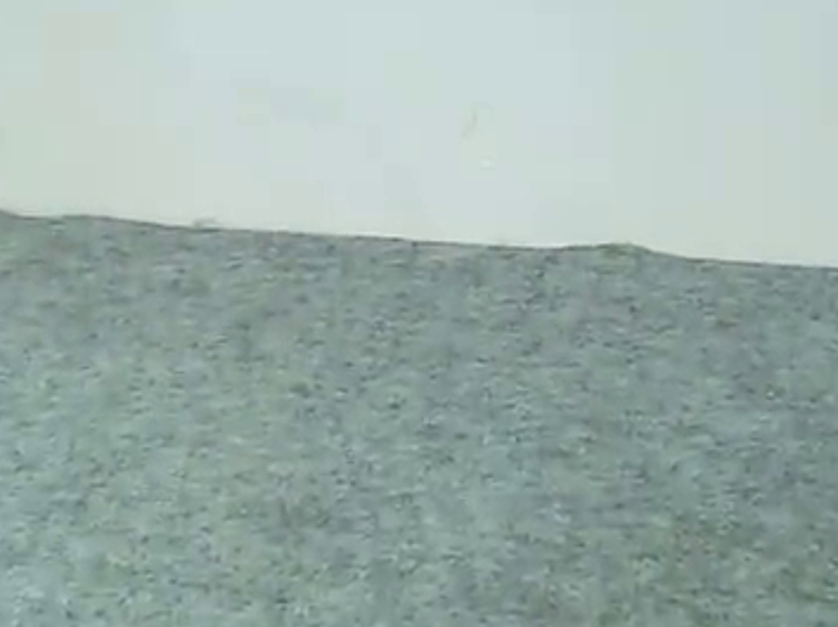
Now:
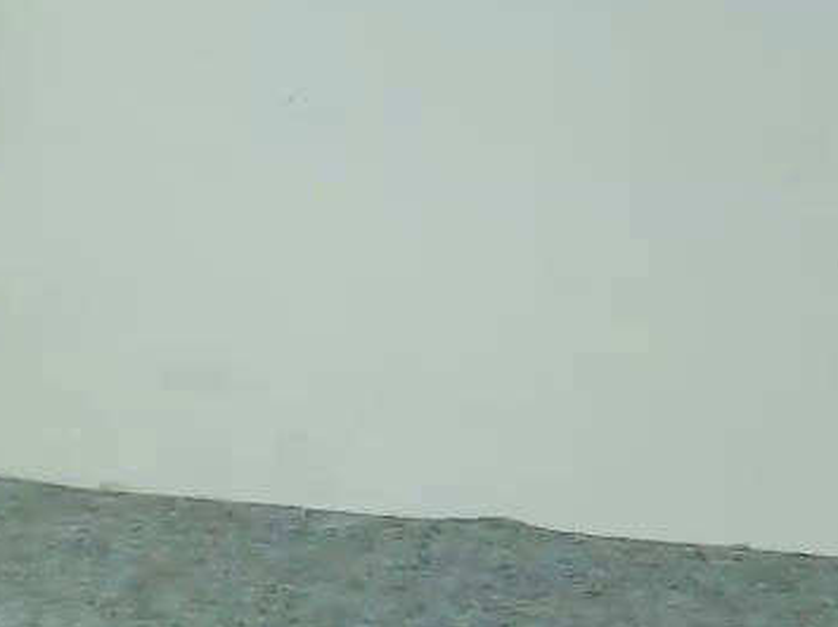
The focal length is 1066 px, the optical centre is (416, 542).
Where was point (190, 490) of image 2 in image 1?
[287, 225]
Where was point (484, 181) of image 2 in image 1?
out of view
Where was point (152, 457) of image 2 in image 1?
[245, 189]
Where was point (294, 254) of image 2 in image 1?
out of view
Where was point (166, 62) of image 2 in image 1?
out of view
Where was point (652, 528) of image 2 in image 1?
[792, 251]
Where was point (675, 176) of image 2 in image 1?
out of view
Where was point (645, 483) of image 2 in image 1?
[788, 199]
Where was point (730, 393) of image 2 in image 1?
out of view
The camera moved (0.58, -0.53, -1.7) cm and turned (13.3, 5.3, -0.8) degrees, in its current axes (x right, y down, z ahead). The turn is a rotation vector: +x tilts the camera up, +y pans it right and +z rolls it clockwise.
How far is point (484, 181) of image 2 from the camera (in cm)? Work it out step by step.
Same point in image 1: out of view, so can't triangulate
Estimated depth ≈ 42.0 cm
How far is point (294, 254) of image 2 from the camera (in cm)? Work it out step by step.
Same point in image 1: out of view, so can't triangulate
Estimated depth ≈ 45.0 cm
